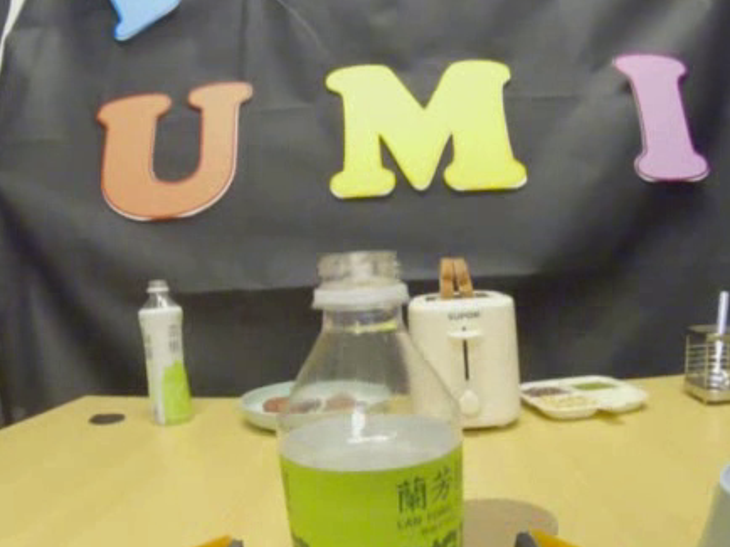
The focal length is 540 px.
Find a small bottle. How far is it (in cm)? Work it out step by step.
Position in the image: (374, 414)
Endpoints: (284, 492), (461, 487)
Apparent size = √((461 - 284)² + (492 - 487)²) = 177 px
Physical size ≈ 5.3 cm
Depth = focal length · physical size / apparent size = 540 · 5.3 / 177 = 16.2 cm
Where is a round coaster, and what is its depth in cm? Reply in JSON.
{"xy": [493, 519], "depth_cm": 37.0}
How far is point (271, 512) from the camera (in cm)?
40.4
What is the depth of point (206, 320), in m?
0.88
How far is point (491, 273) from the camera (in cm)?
86.2
